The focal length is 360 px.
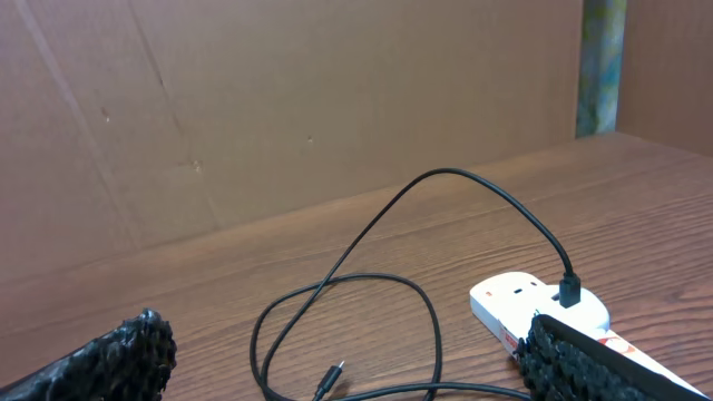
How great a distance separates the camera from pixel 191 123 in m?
0.564

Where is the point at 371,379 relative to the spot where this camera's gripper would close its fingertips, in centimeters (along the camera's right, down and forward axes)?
(1.5, 11.4, 20.2)

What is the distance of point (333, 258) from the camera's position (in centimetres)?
47.0

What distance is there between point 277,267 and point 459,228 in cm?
24.3

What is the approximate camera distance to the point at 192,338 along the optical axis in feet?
1.278

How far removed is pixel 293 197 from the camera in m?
0.629

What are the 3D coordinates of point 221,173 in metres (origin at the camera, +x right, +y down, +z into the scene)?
(-0.220, -0.043, 0.599)

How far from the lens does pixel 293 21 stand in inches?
20.81

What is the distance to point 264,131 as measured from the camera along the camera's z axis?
0.583 metres

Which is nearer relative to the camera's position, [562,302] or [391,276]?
[562,302]

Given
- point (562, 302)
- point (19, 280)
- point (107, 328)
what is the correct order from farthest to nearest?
point (19, 280)
point (107, 328)
point (562, 302)

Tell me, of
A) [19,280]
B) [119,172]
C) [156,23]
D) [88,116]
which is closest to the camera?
[156,23]

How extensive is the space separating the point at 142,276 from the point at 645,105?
32.79 inches

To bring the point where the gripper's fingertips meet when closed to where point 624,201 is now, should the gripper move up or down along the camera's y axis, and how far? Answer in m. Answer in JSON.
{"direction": "up", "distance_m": 0.032}

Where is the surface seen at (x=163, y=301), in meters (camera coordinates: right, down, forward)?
(-0.247, 0.133, 0.467)

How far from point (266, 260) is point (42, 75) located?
1.379 ft

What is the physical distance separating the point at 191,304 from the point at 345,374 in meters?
0.240

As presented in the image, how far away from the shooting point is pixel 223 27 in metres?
0.521

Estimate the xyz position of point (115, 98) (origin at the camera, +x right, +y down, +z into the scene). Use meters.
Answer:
(-0.358, -0.151, 0.538)

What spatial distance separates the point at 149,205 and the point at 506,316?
0.567 metres

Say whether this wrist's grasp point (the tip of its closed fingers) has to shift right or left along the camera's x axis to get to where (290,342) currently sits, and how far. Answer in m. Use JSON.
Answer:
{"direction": "left", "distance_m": 0.062}

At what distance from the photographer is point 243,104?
1.847 ft

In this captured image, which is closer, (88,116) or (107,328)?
(107,328)

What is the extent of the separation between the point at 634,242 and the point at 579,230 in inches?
2.03

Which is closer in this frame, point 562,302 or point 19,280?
point 562,302

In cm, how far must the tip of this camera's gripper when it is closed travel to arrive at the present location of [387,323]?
27.0

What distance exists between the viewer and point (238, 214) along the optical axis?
0.628 metres
